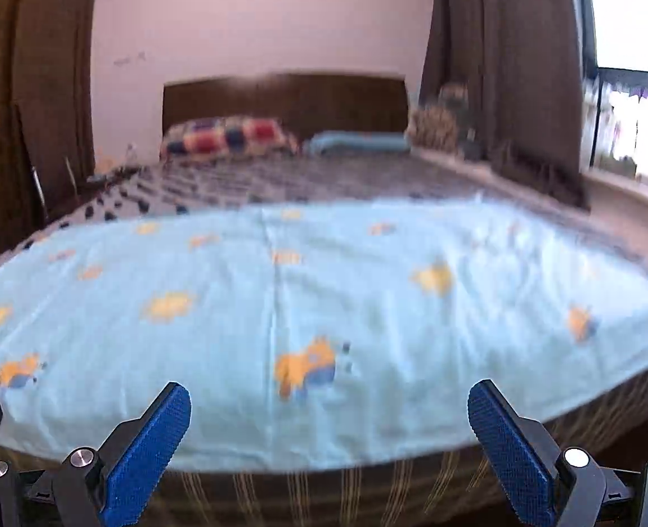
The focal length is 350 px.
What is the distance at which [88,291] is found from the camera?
0.37 meters

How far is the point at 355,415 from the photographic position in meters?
0.23

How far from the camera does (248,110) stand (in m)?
1.85

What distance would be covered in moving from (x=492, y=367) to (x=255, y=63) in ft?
6.87

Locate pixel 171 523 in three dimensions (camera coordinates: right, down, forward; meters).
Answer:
(-0.135, 0.223, 0.215)

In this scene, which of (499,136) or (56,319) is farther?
(499,136)

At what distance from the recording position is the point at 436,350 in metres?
0.26

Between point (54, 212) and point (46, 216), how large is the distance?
45 millimetres

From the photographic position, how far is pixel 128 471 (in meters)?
0.06

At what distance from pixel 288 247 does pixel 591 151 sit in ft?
4.59

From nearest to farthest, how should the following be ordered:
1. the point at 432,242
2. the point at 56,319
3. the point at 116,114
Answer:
the point at 56,319
the point at 432,242
the point at 116,114

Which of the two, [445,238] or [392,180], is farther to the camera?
[392,180]

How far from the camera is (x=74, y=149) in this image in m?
1.60

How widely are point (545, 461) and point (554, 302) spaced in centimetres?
33.1

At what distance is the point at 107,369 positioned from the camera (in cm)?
24.5

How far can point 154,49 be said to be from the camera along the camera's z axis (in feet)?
5.44

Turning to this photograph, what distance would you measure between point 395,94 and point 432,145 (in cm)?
44.0

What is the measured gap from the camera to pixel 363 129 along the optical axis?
198.1cm

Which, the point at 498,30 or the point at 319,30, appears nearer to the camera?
the point at 498,30

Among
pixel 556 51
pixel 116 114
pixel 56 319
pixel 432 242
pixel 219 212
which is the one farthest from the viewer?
pixel 116 114

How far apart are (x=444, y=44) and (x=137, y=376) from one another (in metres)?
2.31

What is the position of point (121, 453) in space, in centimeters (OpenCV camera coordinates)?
(-5.0, 4.5, 6.4)

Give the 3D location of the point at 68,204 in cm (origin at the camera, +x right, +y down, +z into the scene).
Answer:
(-126.5, -32.4, 135.9)
